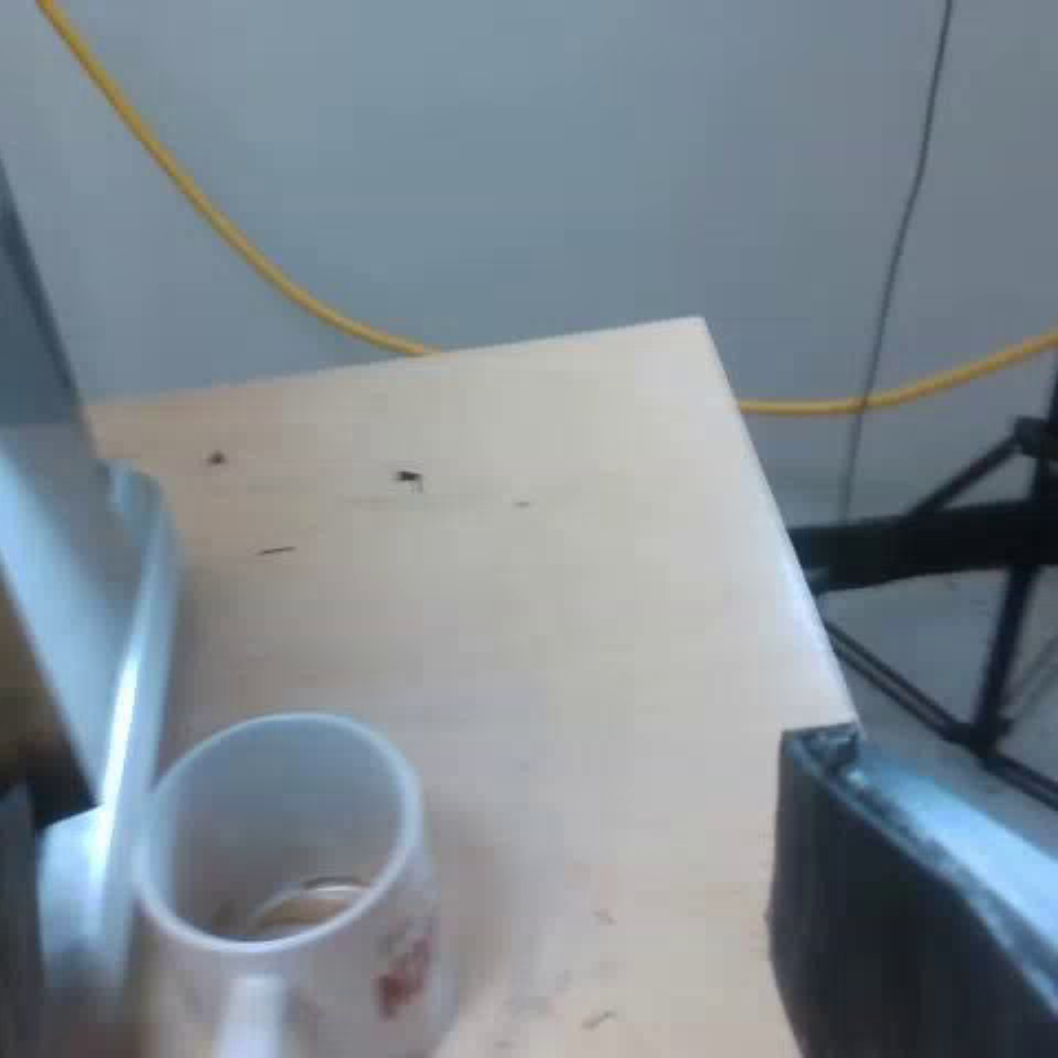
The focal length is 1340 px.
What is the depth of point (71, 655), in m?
0.439
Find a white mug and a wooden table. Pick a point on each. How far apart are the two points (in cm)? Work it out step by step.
White mug: at (287, 882), depth ≈ 42.8 cm
Wooden table: at (530, 598), depth ≈ 55.7 cm
Offset in the image plane ≈ 12.6 cm
Depth offset = 55.7 - 42.8 = 12.9 cm
Total distance = √(offset in the image plane² + depth offset²) = √(12.6² + 12.9²) = 18.0 cm
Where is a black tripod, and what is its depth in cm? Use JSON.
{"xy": [970, 552], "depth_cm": 123.9}
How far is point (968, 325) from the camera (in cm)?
101.3
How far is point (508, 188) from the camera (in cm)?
92.5
